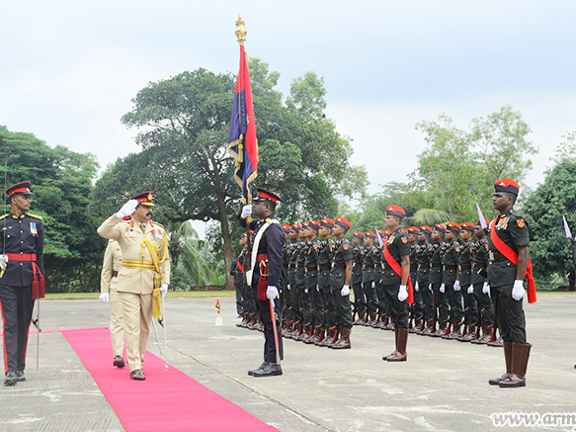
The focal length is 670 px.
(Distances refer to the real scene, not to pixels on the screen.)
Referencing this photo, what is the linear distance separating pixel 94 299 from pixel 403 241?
2151 centimetres

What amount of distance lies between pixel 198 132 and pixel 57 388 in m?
26.1

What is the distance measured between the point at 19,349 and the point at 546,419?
4985 millimetres

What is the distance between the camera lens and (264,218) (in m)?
7.30

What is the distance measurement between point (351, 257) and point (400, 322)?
5.09ft

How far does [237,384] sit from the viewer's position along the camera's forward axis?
6465 mm

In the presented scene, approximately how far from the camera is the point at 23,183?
7.14 meters

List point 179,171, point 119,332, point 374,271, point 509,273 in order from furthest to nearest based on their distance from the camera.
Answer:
point 179,171, point 374,271, point 119,332, point 509,273

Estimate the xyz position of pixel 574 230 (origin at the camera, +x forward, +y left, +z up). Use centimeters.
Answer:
(3265, -1382, -71)

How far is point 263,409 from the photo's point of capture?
5265 millimetres

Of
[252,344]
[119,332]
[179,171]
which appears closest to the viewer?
[119,332]

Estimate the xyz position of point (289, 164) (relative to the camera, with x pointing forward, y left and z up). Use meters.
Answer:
(30.17, -0.09, 2.32)

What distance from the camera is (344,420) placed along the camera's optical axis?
4.87 meters

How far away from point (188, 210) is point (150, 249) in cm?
2591

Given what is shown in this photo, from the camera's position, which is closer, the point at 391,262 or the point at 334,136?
the point at 391,262

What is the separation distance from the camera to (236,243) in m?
35.8

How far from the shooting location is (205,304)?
71.0 ft

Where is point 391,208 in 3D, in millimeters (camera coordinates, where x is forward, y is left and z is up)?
(8647, -1334, 102)

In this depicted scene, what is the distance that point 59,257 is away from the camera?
123 ft

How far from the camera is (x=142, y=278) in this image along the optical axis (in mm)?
7060

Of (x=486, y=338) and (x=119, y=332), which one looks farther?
(x=486, y=338)

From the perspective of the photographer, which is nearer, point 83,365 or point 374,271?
point 83,365

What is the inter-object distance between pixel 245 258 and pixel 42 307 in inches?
431
